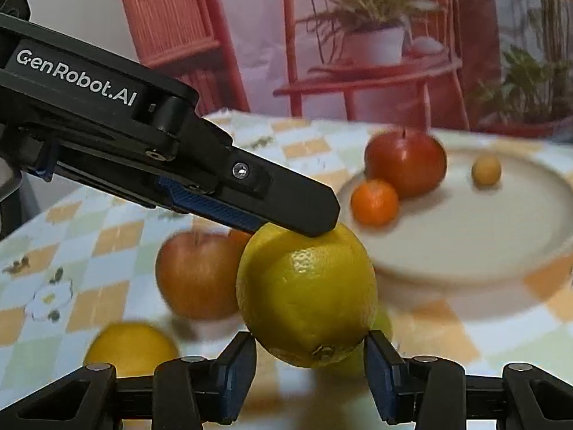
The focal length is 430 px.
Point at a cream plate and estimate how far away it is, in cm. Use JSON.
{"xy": [463, 233], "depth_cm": 31.6}
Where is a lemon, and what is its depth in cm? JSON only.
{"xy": [305, 294], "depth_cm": 12.9}
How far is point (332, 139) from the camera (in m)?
0.53
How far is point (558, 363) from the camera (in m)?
0.20
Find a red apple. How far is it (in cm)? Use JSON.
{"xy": [405, 157], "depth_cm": 33.5}
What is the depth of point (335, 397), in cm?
22.1
